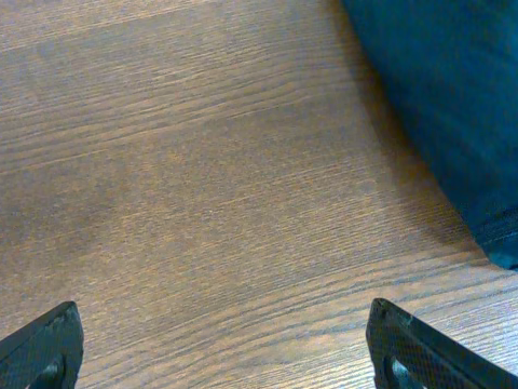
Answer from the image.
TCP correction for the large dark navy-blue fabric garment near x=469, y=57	5.7 inches right and 2.2 inches up
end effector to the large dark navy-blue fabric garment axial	5.9 inches
